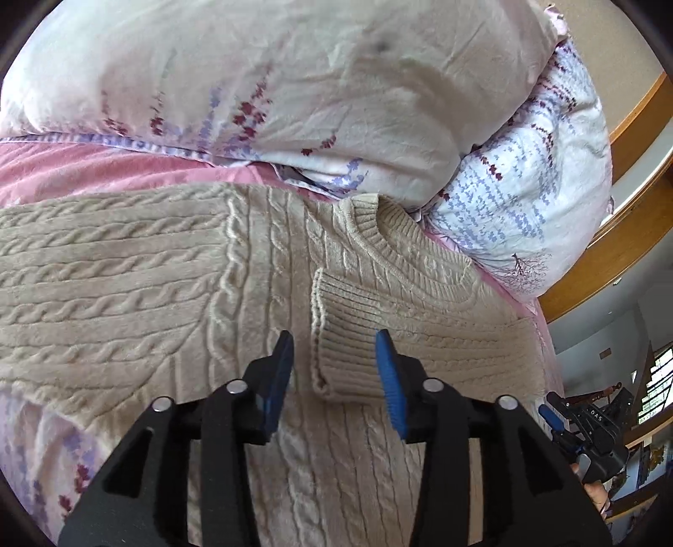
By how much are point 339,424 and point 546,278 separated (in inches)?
17.17

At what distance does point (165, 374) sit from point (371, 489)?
0.124 m

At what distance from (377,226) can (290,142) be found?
0.372 ft

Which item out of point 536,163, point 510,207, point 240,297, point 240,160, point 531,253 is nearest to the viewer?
point 240,297

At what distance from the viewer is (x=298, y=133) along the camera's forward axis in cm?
15.5

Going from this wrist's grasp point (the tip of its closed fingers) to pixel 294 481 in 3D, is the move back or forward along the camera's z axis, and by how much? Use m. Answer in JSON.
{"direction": "back", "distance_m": 0.038}

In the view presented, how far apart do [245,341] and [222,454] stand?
0.233ft

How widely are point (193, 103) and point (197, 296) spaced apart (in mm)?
117

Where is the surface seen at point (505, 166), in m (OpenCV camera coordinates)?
(0.188, -0.120, 0.222)

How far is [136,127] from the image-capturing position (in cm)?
11.6

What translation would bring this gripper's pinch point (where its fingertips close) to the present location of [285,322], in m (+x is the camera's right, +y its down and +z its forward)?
(-0.027, -0.009, 0.006)

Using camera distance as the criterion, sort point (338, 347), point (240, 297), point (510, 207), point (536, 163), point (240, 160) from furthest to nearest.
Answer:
point (510, 207) → point (536, 163) → point (240, 160) → point (338, 347) → point (240, 297)

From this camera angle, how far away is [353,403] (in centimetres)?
13.6

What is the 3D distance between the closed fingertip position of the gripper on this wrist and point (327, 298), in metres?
0.039

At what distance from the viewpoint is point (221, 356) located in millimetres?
106

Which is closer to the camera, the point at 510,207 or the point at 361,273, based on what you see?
the point at 361,273

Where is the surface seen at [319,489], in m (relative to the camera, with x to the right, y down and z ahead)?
(-0.008, 0.106, 0.095)

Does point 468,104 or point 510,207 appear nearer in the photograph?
point 468,104

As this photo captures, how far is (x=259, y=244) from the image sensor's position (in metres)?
0.152

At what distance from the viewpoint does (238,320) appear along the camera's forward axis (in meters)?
0.120

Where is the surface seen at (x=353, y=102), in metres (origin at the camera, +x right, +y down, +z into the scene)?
(0.012, -0.111, 0.140)

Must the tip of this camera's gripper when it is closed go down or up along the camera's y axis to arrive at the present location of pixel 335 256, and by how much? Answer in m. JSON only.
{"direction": "up", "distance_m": 0.048}

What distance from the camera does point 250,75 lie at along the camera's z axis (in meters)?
0.109

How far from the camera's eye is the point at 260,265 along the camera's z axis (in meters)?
0.144

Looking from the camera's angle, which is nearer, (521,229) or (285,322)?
(285,322)

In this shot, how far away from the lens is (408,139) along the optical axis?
177 millimetres

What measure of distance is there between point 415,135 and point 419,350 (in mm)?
169
